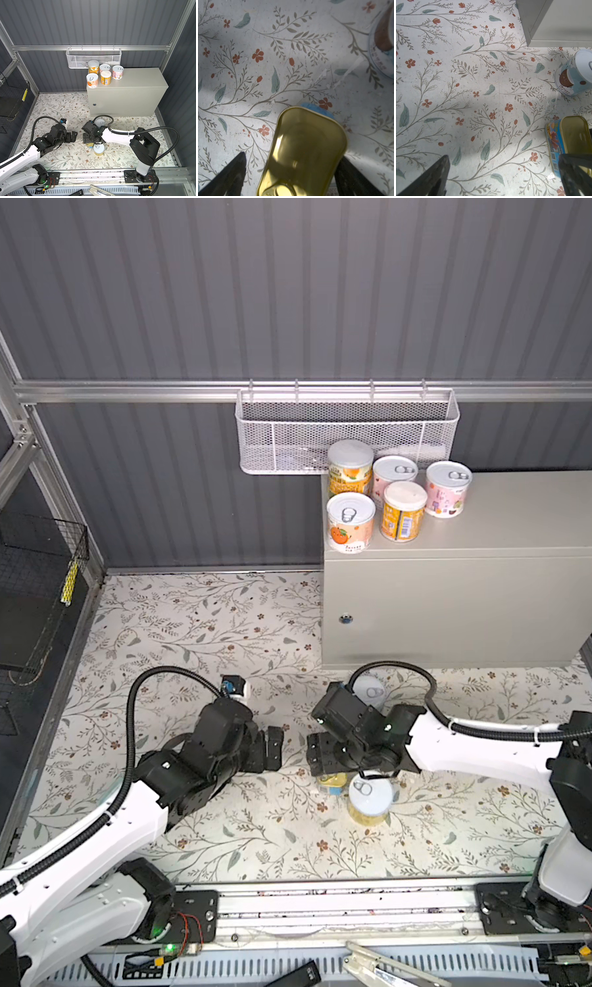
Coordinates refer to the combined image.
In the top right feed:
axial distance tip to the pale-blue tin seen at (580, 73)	136 mm
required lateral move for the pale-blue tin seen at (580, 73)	right
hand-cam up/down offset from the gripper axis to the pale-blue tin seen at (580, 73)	35 mm up
